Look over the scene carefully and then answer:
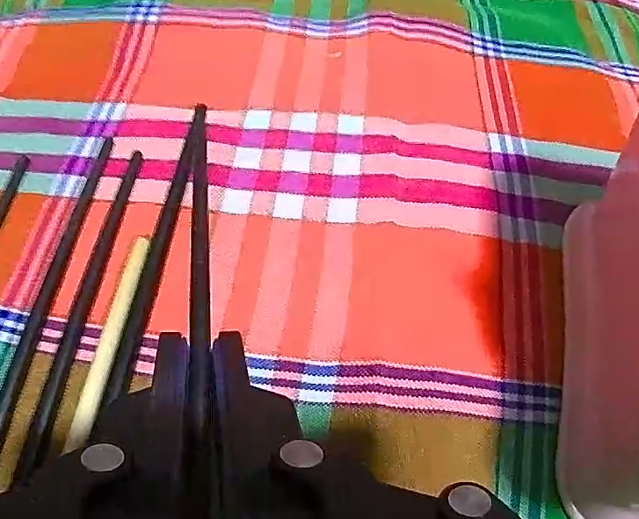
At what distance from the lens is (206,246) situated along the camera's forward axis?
0.146m

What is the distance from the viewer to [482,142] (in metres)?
0.168

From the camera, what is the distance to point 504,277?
0.143 metres

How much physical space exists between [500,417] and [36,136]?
0.170 metres

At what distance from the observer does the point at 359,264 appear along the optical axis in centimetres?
14.4

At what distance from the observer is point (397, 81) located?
18.1cm

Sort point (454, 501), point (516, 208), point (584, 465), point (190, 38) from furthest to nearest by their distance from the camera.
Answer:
point (190, 38) → point (516, 208) → point (584, 465) → point (454, 501)

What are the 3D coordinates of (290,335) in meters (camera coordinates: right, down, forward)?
(-0.007, 0.019, 0.134)

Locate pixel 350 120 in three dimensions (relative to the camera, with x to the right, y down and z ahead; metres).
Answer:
(0.011, -0.044, 0.171)

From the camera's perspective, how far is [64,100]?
0.175 m

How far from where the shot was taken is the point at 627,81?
188 millimetres

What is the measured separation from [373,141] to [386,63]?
0.038 m

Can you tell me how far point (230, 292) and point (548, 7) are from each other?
18.8cm

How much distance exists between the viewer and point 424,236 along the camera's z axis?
149 mm

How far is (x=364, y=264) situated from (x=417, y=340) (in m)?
0.025

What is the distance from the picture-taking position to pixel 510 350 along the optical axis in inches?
5.22

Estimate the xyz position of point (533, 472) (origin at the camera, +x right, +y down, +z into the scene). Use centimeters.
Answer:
(5.3, 5.0, 11.6)

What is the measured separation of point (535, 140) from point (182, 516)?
0.155 metres

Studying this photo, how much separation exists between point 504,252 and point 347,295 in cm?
4.7

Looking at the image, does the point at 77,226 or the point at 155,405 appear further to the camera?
the point at 77,226

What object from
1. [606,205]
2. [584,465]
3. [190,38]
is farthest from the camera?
[190,38]

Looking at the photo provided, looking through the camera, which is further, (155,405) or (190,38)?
(190,38)
